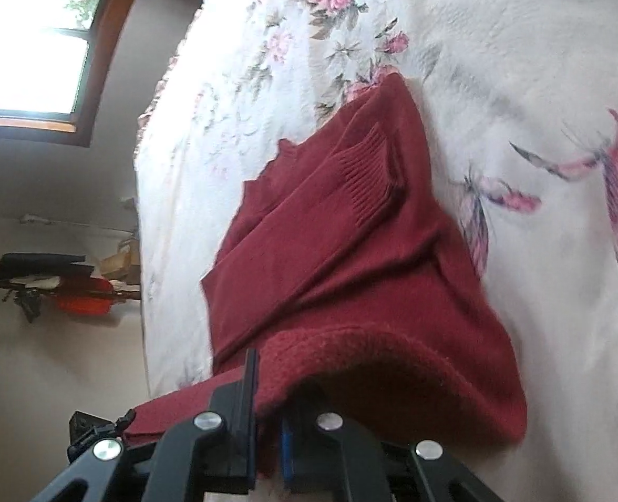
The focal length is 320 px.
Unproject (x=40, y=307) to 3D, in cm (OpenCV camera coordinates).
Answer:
(-199.0, 38.0, 177.3)

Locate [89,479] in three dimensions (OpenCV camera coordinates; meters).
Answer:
(-0.047, 0.049, 0.045)

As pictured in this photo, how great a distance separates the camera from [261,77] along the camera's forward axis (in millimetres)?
546

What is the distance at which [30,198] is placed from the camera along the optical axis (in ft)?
6.203

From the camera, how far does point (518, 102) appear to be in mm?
183

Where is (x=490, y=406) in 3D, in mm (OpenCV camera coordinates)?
(115, 91, 160)

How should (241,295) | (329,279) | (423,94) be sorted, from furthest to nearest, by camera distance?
(241,295) → (329,279) → (423,94)

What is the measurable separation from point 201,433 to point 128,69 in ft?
6.913

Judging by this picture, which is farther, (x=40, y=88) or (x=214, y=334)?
(x=40, y=88)

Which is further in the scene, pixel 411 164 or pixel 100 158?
pixel 100 158

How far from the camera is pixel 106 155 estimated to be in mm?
1950

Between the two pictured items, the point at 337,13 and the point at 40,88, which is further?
the point at 40,88

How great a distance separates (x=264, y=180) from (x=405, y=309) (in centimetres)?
31.1

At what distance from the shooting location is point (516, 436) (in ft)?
0.486

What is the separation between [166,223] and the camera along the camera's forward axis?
903mm

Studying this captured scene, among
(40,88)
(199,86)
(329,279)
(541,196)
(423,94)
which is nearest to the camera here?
(541,196)

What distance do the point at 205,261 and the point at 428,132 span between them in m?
0.523

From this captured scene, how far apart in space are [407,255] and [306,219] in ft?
0.487

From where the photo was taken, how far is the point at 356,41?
330mm

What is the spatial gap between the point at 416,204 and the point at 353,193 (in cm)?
7.7

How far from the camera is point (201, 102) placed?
2.641ft

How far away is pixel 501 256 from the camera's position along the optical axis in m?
0.190

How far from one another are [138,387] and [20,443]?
3.600 feet
